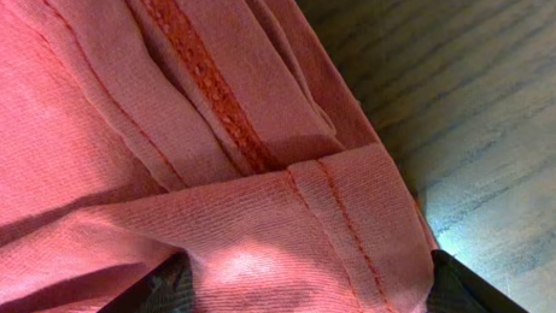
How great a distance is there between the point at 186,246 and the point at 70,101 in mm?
40

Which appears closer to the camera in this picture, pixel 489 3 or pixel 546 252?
pixel 489 3

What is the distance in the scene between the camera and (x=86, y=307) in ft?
0.336

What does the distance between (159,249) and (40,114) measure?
0.040 m

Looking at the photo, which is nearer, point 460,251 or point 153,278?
point 153,278

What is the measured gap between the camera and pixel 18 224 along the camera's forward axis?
0.325 feet

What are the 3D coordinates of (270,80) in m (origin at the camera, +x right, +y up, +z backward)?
(-0.001, 0.016, -0.083)

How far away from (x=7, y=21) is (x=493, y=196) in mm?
116

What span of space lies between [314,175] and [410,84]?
3.0cm

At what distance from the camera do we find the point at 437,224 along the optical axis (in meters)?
0.099

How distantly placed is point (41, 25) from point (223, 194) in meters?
0.050

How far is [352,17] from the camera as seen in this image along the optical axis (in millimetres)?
80

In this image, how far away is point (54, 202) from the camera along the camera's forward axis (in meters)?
0.096

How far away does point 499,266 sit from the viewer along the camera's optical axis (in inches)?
4.08

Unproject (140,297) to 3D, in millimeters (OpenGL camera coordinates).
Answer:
(-25, -26, -74)

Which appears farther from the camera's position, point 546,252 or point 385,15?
point 546,252

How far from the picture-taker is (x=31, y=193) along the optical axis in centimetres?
9.6

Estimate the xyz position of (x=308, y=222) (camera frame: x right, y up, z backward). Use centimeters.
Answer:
(0.7, -1.4, -8.7)

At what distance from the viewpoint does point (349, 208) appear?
0.282 ft

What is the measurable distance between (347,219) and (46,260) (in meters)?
0.072

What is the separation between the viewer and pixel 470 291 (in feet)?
0.230
